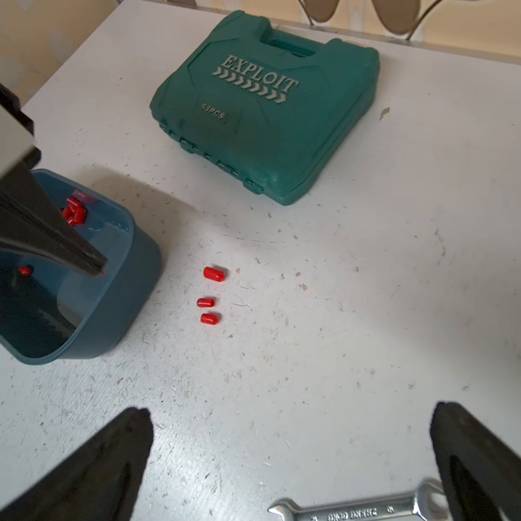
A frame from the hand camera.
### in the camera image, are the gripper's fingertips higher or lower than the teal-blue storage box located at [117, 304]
Lower

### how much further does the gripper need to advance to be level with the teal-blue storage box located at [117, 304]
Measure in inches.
About 7.3 in

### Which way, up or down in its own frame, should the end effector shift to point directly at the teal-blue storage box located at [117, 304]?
Down

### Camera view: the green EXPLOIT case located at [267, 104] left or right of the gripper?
Left

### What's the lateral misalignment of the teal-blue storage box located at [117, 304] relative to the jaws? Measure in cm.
Left: 17.3 cm

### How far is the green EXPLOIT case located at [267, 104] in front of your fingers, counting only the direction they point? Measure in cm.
About 30.4 cm

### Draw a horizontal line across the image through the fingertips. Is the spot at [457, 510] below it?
Yes

